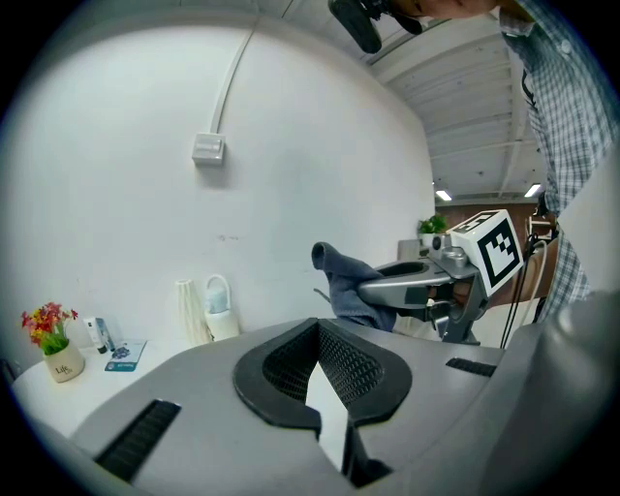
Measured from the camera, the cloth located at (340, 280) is 6.6 inches away.
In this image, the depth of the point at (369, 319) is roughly 5.9 inches.
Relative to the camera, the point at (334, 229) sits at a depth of 24.3 inches.
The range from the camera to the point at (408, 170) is 38.1 inches.
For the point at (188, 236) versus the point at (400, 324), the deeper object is the point at (400, 324).
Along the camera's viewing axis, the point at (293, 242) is 20.7 inches out.
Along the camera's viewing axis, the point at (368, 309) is 6.0 inches out.
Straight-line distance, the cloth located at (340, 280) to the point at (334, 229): 18.4 inches.
